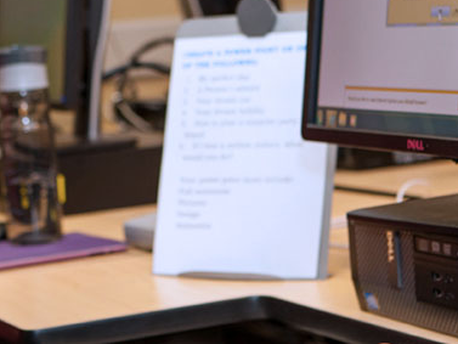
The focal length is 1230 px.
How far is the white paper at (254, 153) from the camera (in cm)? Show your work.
Edges: (242, 36), (243, 277)
Real size ≈ 30.2 cm
Apparent size = √((243 - 242)² + (277 - 36)²) = 241 px
Depth = focal length × real size / apparent size = 1230 × 30.2 / 241 = 154.1 cm
